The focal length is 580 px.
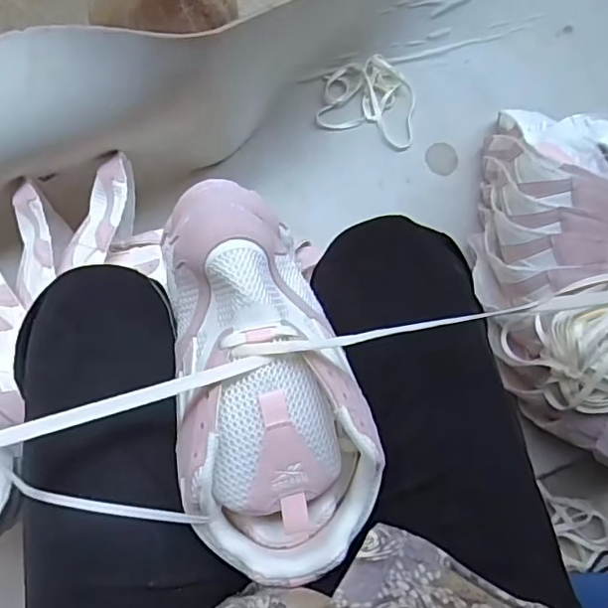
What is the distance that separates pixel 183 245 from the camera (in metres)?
0.373

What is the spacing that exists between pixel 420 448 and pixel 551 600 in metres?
0.116

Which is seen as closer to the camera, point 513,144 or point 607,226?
point 607,226

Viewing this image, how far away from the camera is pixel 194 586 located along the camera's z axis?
34.8cm

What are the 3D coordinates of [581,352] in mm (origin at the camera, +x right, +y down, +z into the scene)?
(277, 48, 575)

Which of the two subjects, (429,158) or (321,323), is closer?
(321,323)

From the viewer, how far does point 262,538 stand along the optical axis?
14.20 inches

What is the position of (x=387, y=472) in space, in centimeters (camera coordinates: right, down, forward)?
(5.4, 10.8, 37.1)

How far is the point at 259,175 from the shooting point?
0.839 metres

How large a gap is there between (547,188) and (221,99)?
1.335 ft

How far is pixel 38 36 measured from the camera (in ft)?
1.997

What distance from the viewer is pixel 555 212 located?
26.30 inches

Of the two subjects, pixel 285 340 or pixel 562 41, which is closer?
pixel 285 340

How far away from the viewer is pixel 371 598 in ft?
1.015

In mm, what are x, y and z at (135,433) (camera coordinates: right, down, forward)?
(-104, 80, 357)

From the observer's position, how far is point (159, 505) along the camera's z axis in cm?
34.4

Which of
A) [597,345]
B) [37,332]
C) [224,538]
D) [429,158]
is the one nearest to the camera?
[224,538]

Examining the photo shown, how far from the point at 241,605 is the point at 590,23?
3.143 ft

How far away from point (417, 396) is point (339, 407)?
73 millimetres

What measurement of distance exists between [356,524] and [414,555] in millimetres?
39

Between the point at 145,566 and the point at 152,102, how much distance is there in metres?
0.495

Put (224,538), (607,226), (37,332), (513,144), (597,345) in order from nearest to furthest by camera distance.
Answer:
1. (224,538)
2. (37,332)
3. (597,345)
4. (607,226)
5. (513,144)

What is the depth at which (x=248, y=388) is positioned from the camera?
34.4 centimetres
